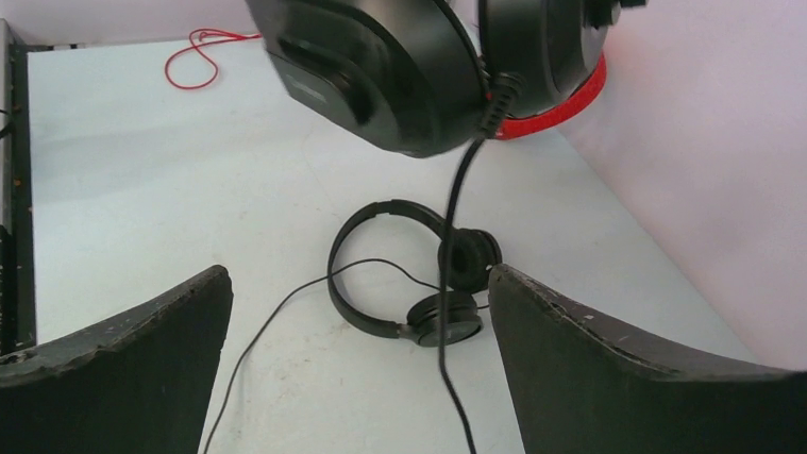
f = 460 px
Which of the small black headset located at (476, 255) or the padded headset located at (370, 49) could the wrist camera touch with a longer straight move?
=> The small black headset.
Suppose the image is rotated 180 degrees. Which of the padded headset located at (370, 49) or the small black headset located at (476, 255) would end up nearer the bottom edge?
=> The padded headset.
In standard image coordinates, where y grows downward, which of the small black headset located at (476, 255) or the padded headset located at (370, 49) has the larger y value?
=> The small black headset.
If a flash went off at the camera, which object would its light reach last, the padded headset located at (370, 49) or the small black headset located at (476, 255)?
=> The small black headset.
